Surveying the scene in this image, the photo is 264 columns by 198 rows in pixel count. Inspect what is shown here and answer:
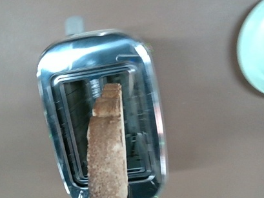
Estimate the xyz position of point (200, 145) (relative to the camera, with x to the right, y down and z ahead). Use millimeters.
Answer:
(143, 98, 524)

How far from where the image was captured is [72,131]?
33.8 cm

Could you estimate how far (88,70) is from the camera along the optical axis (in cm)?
31.8

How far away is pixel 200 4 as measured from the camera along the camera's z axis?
18.53 inches

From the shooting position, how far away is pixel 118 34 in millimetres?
313

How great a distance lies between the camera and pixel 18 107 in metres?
0.524

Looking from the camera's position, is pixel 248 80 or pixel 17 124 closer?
pixel 248 80

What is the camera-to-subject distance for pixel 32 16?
48.7cm

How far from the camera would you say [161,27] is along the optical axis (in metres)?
0.482

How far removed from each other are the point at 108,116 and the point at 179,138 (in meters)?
0.413

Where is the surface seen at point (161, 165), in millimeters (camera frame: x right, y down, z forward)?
(40, 93, 347)

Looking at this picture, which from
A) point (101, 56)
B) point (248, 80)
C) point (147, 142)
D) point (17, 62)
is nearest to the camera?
point (101, 56)

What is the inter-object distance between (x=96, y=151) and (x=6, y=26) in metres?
0.469

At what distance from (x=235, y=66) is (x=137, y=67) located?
261 millimetres

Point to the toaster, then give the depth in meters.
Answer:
[75, 59], 0.317 meters

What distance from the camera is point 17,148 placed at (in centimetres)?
54.3

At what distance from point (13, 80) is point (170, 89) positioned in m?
0.323

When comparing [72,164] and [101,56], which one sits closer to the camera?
[101,56]
